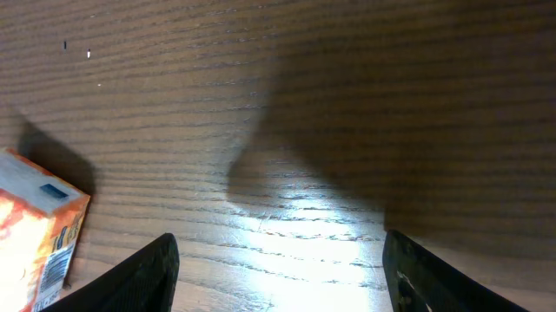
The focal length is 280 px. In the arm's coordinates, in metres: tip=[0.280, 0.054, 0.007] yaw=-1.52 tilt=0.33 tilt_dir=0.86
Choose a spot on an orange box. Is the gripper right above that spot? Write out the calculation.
Orange box: at (43, 204)
Spot straight below the gripper: (288, 229)
Gap right in the image ≈ -0.103 m
Gap up in the image ≈ 0.008 m
Image right, in the arm's axes = (cos(yaw), sin(yaw)) = (cos(-1.52), sin(-1.52)) = (0.051, -0.999)
Image up, in the arm's axes = (-sin(yaw), cos(yaw)) = (0.999, 0.051)
Move = gap right · image right + gap up · image up = -0.103 · (0.051, -0.999) + 0.008 · (0.999, 0.051) = (0.003, 0.103) m
Target = tip + move = (0.280, 0.054) + (0.003, 0.103) = (0.283, 0.157) m
Length of the move = √(0.003² + 0.103²) = 0.103 m
Lined up (within 0.02 m)? 0.103 ≥ 0.02, so no
